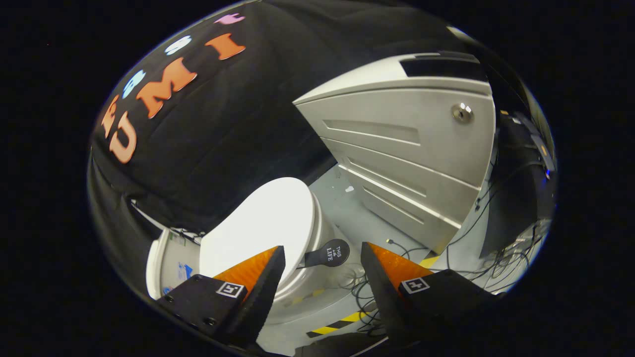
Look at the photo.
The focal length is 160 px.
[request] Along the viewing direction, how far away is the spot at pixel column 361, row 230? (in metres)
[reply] About 0.562 m.
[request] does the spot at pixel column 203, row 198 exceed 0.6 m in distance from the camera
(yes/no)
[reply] yes
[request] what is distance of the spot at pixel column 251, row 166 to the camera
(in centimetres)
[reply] Depth: 101.3 cm.
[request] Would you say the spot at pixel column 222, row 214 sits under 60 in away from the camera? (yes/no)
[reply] yes
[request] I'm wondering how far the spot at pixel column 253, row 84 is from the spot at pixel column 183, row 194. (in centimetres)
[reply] 94.9 cm
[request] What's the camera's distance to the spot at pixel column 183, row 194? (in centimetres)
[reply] 82.8 cm, roughly.
